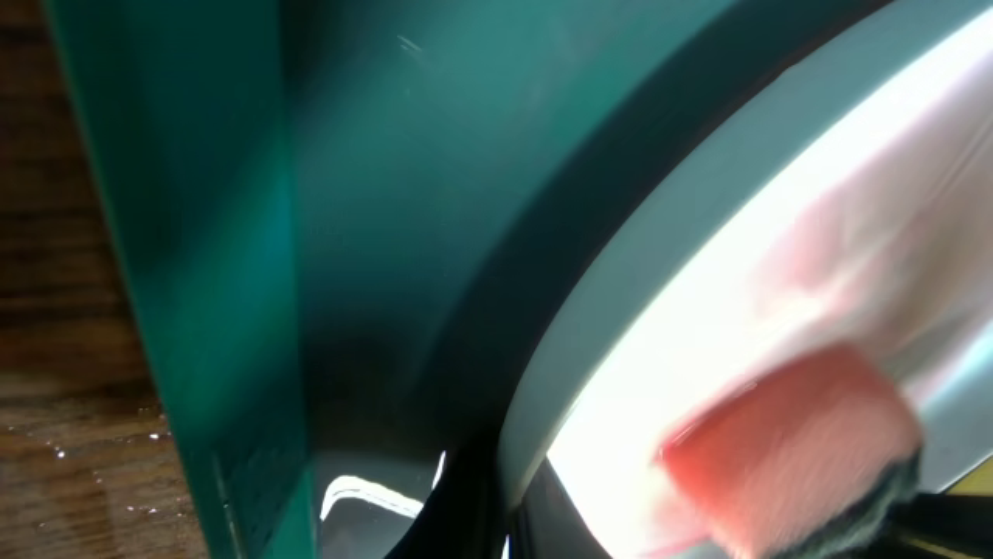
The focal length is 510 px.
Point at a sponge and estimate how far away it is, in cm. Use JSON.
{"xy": [792, 466], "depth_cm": 10.5}
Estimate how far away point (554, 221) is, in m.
0.074
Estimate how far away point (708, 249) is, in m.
0.084
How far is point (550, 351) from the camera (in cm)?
8.6
